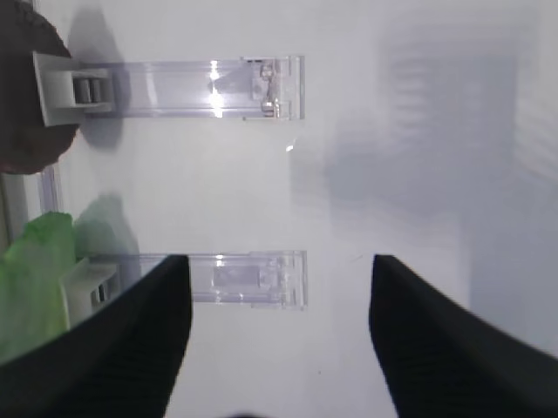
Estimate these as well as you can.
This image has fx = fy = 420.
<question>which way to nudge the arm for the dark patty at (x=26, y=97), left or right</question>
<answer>left</answer>
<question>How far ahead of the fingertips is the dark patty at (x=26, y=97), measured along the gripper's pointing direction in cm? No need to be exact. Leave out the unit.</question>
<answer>12</answer>
